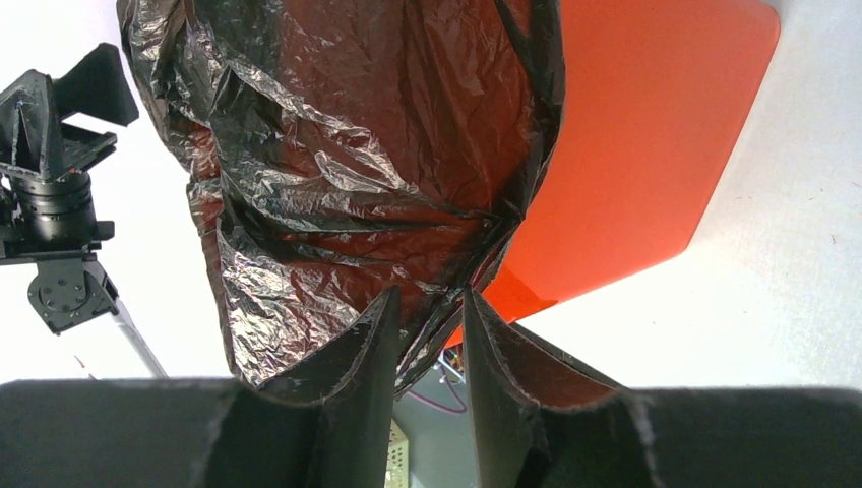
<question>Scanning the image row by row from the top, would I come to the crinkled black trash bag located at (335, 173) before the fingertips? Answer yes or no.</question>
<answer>yes</answer>
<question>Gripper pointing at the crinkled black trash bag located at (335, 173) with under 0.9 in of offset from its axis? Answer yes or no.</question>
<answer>no</answer>
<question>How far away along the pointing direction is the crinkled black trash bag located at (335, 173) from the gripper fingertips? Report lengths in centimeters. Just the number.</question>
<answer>2.3</answer>
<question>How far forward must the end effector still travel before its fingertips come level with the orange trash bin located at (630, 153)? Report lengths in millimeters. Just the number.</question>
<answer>144</answer>
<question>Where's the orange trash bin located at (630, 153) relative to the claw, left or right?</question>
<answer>right</answer>
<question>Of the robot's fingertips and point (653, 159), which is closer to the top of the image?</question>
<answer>point (653, 159)</answer>
